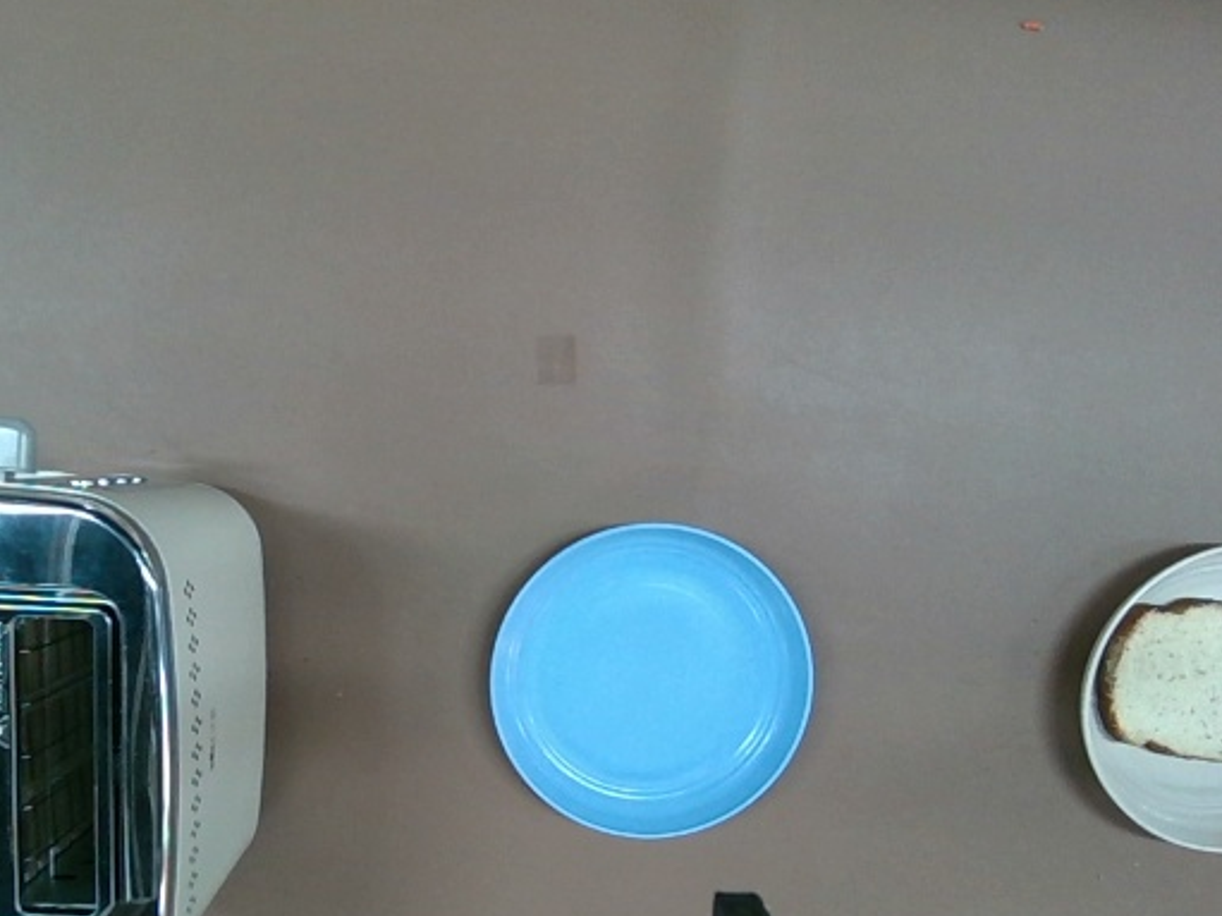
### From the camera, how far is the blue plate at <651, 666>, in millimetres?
~587 mm

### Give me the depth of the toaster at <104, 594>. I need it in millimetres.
~401 mm

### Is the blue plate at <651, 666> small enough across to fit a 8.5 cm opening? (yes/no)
no

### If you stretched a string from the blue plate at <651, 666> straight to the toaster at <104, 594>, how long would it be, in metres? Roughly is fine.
~0.33 m

